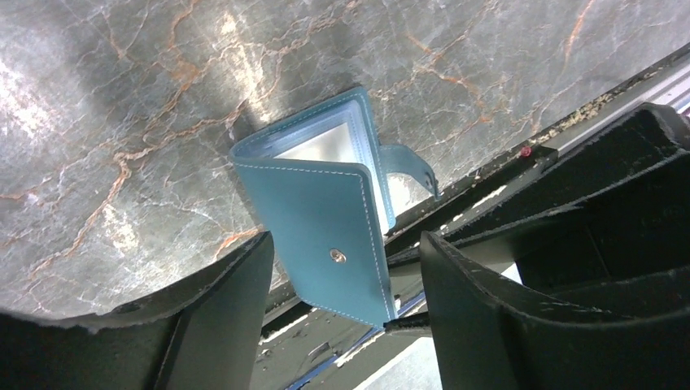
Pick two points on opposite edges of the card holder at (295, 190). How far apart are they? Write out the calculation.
Actual span: about 9.7 cm
Edges: (304, 110), (390, 283)
Span in pixels = sqrt((390 - 304)^2 + (283 - 110)^2) = 193 px
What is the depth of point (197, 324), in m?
0.074
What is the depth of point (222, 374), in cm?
8.8
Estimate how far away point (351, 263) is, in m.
0.154
